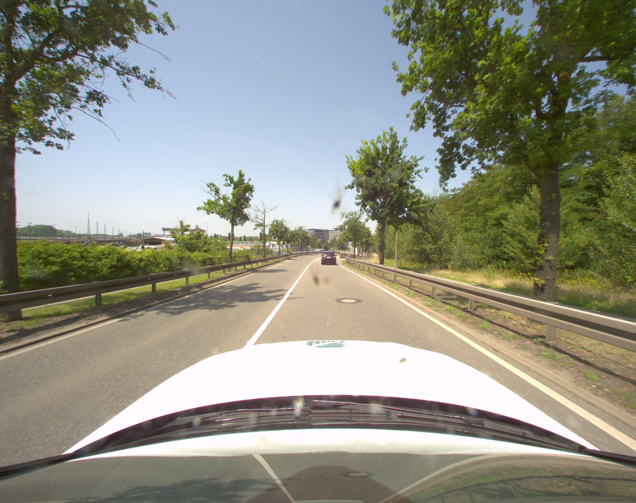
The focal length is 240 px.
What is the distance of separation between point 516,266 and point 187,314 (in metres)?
17.3

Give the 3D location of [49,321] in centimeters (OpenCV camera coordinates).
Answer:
(-550, 142, 481)

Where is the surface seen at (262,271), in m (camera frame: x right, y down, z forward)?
(-4.56, 1.61, 18.26)

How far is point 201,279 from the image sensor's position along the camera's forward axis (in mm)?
11975

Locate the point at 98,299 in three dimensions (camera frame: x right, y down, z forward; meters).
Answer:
(-6.53, 1.43, 6.95)

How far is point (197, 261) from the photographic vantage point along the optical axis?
18.4 m

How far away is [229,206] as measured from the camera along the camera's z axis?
1651cm

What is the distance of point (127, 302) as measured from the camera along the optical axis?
6.50m

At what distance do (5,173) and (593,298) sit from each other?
14870 millimetres

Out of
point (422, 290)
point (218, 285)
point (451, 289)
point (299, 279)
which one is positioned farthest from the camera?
point (299, 279)

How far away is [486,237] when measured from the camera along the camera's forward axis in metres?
19.6

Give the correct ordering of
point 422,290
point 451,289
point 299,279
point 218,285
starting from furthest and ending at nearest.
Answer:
1. point 299,279
2. point 218,285
3. point 422,290
4. point 451,289

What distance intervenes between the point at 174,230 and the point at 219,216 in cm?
992

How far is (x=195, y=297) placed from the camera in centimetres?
818

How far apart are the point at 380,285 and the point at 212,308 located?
6964 mm

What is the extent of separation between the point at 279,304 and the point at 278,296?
1.30 m

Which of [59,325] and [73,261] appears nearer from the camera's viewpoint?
[59,325]

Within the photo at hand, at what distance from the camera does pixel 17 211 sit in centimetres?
492

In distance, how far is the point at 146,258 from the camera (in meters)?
13.4

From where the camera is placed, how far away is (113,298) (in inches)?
281

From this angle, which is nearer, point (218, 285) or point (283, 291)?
point (283, 291)

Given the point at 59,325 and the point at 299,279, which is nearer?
the point at 59,325

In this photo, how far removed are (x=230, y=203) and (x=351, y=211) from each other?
15.7m
